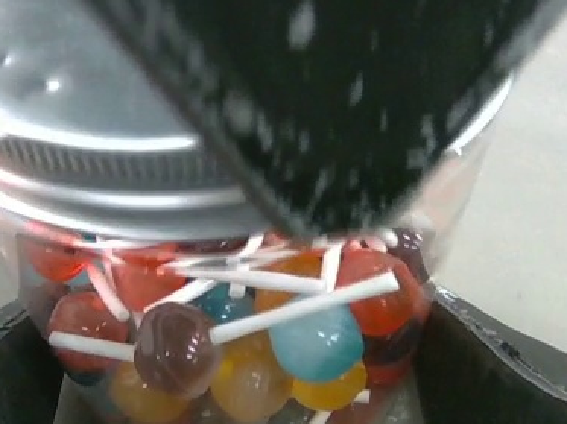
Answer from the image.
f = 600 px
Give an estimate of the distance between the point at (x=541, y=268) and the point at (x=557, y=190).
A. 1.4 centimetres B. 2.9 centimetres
B. 2.9 centimetres

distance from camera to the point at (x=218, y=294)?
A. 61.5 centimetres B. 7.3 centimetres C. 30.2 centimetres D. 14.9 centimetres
B. 7.3 centimetres

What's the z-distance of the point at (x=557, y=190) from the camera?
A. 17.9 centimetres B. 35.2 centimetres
A. 17.9 centimetres

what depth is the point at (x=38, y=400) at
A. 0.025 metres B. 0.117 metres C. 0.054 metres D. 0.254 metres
B. 0.117 metres

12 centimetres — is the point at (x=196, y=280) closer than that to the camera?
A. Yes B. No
A. Yes

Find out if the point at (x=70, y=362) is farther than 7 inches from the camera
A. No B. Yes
A. No

